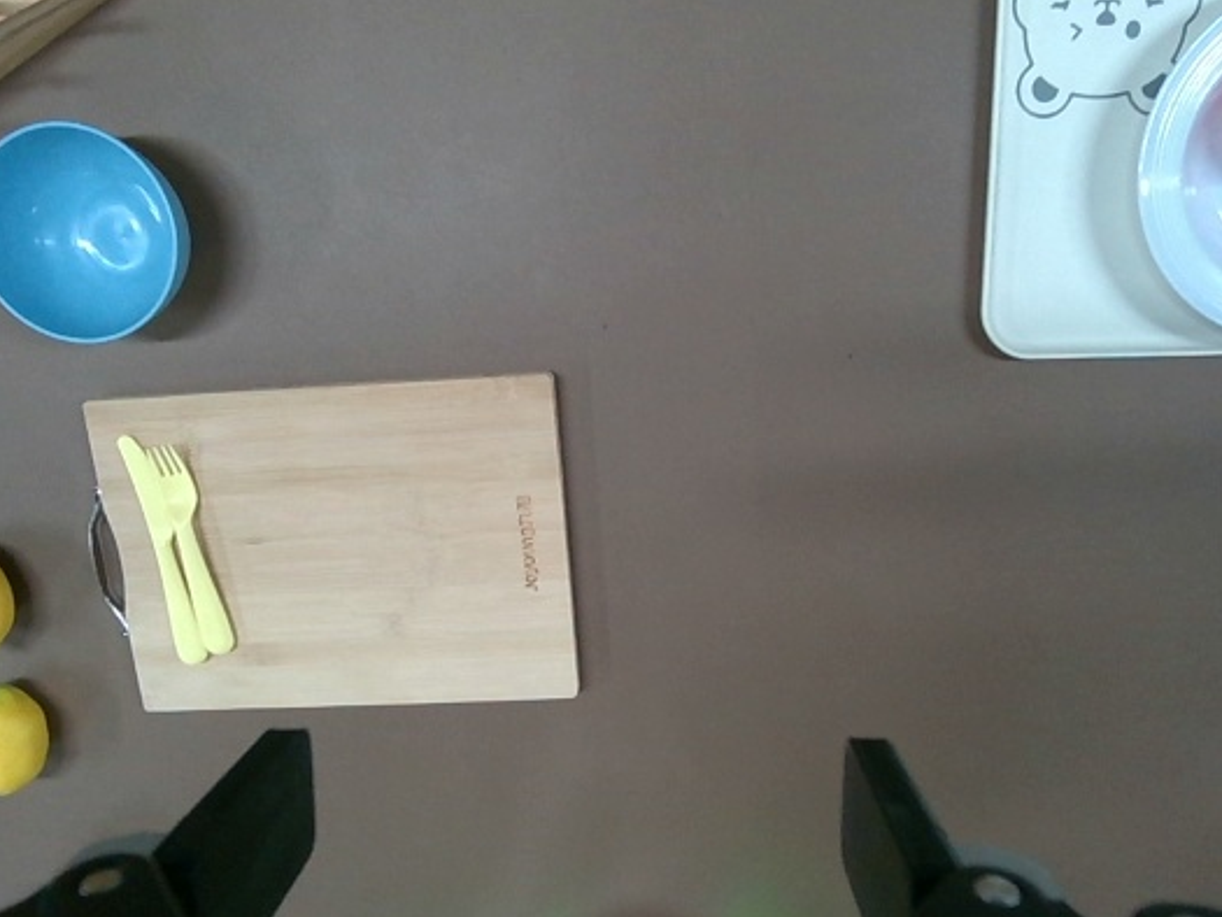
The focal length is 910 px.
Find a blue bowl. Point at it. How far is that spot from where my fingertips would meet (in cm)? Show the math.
Where the fingertips would meet: pixel (579, 788), depth ~ 16.4 cm
Blue bowl: pixel (77, 229), depth ~ 59.9 cm
Ahead = object depth - fingertip depth = 59.9 - 16.4 = 43.5 cm
Right of the fingertips ~ -36.3 cm
Down from the fingertips ~ -20.9 cm
Distance = sqrt(ahead**2 + right**2 + down**2) = sqrt(43.5**2 + (-36.3)**2 + (-20.9)**2) = 60.4 cm
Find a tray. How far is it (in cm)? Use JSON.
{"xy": [1076, 287], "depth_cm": 59.7}
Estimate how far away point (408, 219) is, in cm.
60.5
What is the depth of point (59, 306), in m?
0.593
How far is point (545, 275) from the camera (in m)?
0.610
